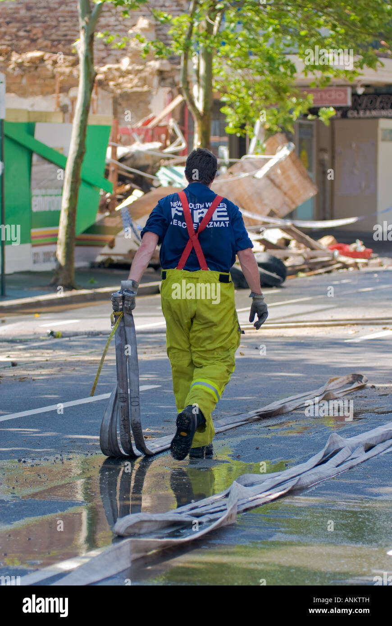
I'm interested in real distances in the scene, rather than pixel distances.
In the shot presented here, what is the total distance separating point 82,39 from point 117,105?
10660 mm

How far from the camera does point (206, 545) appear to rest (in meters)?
4.31

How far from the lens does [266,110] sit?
77.8ft

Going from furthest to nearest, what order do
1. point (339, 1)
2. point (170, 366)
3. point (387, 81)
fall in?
1. point (387, 81)
2. point (339, 1)
3. point (170, 366)

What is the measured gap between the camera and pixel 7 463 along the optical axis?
5.83m

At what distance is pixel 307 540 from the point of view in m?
4.35

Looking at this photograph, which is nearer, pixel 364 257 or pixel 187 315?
pixel 187 315

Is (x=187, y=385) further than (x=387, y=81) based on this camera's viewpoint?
No

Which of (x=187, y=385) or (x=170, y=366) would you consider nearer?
(x=187, y=385)

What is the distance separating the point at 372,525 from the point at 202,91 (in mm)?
17229

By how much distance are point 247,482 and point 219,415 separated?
2.11m

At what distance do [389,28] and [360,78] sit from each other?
9.60m

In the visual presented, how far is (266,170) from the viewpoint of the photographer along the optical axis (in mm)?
23000

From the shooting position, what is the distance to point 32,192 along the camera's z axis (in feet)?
64.4

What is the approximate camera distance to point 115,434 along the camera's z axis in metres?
5.75

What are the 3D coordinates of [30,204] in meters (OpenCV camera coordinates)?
(-3.41, -2.24, 19.56)

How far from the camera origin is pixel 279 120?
76.5 ft

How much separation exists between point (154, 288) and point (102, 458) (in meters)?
12.4

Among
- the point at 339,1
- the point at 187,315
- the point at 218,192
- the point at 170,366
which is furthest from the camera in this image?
the point at 218,192

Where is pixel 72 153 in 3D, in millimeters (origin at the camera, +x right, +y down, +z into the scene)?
(-2264, -2934, 17422)

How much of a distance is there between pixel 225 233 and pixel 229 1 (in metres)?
15.2

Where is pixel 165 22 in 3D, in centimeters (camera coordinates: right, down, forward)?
(-63, -594, 1941)

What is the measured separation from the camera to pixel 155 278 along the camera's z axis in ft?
64.0
